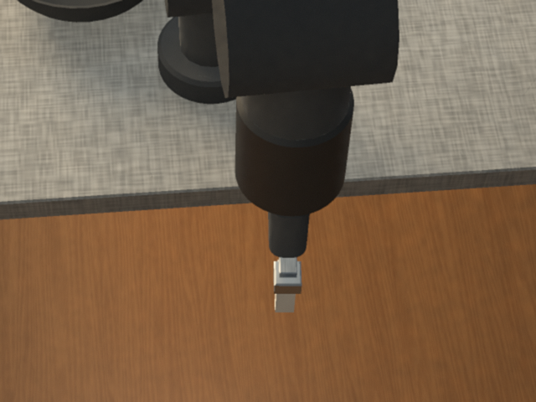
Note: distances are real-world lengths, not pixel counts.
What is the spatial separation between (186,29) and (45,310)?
0.85 metres

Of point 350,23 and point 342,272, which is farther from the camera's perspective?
point 342,272

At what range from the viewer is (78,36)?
1478 millimetres

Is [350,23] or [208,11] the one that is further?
[208,11]

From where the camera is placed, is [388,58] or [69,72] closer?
[388,58]

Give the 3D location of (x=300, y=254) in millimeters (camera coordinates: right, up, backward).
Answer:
(21, -34, -904)

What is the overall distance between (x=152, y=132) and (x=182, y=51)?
0.09m

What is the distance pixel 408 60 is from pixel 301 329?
732 millimetres

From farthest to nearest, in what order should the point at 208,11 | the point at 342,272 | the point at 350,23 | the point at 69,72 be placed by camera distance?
the point at 342,272, the point at 69,72, the point at 208,11, the point at 350,23

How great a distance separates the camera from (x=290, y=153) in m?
0.81

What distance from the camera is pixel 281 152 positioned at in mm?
812

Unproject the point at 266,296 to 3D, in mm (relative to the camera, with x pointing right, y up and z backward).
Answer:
(-2, -145, -2145)

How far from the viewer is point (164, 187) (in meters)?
1.37

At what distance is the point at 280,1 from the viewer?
724 mm

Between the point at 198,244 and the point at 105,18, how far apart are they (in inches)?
31.20

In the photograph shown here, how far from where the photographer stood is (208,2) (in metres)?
1.32

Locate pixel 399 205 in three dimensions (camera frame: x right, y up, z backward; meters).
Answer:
(0.209, -0.007, -2.247)

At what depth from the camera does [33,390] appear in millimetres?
2045

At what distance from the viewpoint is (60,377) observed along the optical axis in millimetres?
2058

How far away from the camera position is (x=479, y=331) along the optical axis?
212.2 cm

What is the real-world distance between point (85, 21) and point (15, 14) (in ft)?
0.31

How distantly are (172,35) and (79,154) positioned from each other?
0.16m

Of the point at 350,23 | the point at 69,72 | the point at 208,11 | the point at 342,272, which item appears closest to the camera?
the point at 350,23
